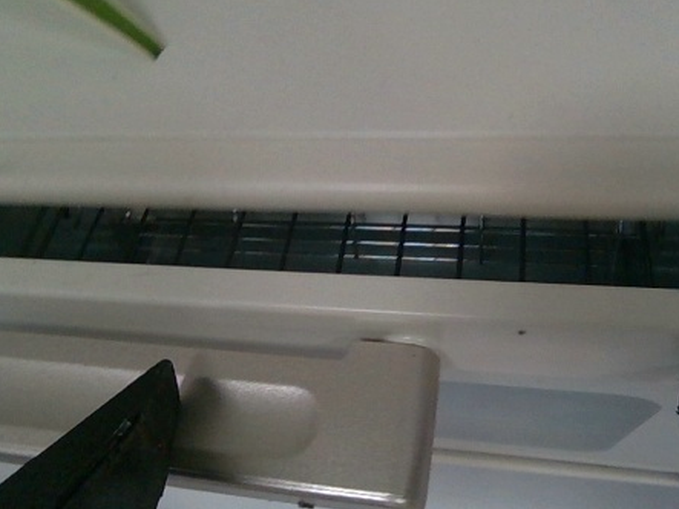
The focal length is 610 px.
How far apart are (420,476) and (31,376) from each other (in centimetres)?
7.3

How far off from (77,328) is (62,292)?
0.050 ft

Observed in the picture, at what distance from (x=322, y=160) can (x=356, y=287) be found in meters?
0.02

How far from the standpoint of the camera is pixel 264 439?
99 mm

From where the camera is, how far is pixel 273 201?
0.10m

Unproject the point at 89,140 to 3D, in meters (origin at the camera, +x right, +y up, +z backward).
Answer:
(-0.048, 0.022, -0.118)

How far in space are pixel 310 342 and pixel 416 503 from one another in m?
0.04

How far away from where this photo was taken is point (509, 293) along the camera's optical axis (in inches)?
3.84

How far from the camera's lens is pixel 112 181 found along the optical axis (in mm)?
111

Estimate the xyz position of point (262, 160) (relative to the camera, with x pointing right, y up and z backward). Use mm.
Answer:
(-13, 16, -107)

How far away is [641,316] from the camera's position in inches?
3.66

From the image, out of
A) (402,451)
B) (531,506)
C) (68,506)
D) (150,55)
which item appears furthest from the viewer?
(531,506)

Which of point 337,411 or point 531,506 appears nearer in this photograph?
point 337,411

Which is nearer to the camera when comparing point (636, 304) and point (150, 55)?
point (636, 304)

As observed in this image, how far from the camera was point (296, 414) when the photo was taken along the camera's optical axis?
0.327 feet

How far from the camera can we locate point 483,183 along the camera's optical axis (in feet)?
0.31

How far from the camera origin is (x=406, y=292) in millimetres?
101

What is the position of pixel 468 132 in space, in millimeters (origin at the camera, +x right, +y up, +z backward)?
(22, 20, -101)

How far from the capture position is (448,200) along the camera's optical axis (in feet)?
0.32

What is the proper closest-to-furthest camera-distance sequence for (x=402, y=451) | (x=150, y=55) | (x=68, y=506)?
(x=68, y=506)
(x=402, y=451)
(x=150, y=55)

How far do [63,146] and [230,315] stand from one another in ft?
0.16

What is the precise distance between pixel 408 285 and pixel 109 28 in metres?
0.08
